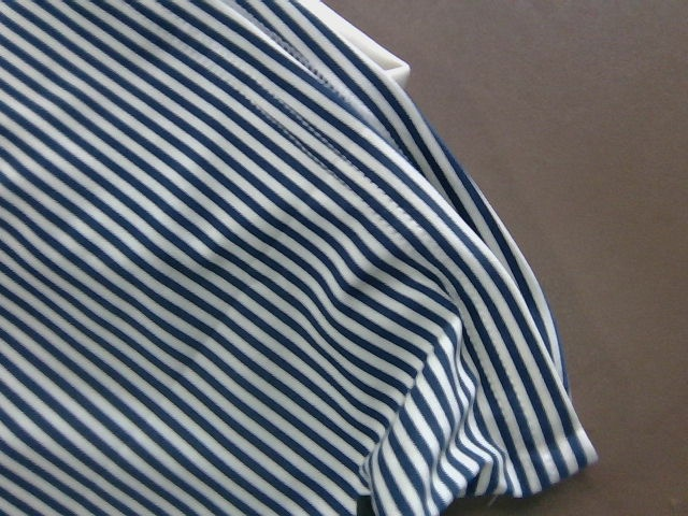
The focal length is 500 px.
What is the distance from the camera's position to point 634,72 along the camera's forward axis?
0.180 m

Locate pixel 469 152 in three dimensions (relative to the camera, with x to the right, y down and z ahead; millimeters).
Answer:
(44, -37, 178)

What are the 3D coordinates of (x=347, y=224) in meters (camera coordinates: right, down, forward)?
(0.001, -0.011, 0.173)

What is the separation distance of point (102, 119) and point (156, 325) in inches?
3.11

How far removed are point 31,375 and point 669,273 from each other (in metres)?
0.230

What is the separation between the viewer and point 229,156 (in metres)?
0.180

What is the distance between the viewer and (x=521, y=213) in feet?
0.579

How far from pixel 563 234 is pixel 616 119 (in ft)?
0.152

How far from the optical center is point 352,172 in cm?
17.5

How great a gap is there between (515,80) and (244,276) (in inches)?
4.77

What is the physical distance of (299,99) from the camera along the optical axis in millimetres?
180

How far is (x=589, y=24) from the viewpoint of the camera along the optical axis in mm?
181

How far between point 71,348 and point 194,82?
0.108 m

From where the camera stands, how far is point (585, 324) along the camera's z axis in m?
0.176

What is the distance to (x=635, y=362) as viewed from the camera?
0.576 ft

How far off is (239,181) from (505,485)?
13.9 cm

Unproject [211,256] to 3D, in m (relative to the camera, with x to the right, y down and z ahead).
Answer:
(-0.048, 0.000, 0.177)

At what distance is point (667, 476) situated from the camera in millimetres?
174
